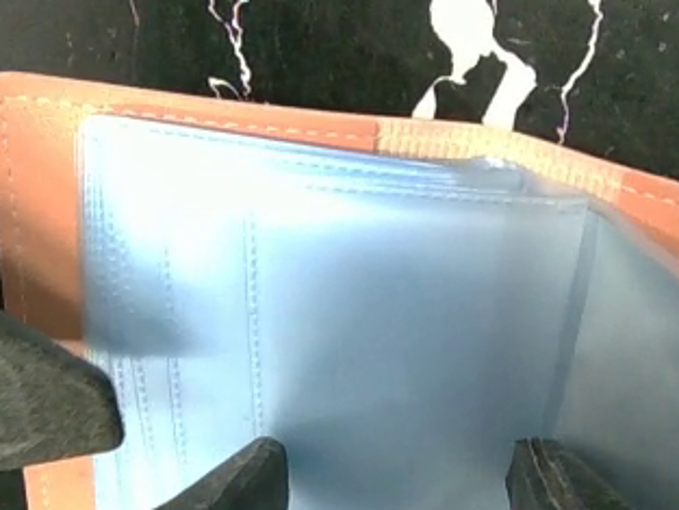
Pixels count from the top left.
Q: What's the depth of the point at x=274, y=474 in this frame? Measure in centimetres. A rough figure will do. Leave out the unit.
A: 13
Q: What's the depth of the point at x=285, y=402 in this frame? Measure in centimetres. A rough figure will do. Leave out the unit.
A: 15
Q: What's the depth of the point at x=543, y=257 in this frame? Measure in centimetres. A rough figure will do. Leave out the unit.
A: 13
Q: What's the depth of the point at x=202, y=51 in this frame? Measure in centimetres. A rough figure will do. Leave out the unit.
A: 17
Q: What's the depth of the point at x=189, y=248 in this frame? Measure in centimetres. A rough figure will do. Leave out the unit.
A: 14
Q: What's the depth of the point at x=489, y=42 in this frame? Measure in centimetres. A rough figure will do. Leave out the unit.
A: 14
